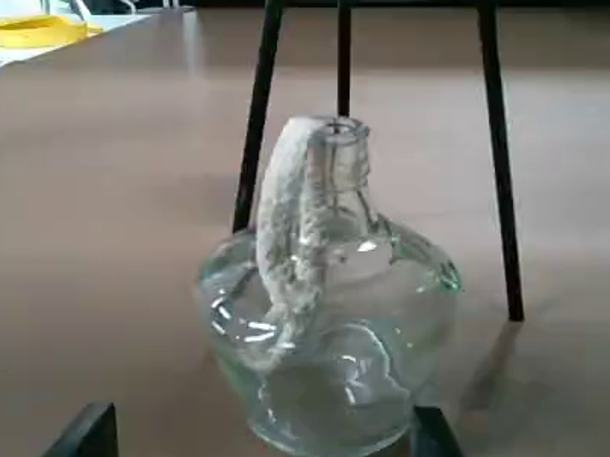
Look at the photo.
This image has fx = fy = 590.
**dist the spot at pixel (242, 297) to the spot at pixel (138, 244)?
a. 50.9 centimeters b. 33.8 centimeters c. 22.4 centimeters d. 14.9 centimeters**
d. 14.9 centimeters

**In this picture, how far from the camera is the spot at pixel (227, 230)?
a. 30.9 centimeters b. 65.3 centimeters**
a. 30.9 centimeters

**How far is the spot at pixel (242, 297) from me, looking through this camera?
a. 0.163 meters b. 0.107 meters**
a. 0.163 meters

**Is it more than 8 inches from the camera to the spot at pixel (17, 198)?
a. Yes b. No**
a. Yes

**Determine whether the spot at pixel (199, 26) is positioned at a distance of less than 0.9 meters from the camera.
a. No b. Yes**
a. No

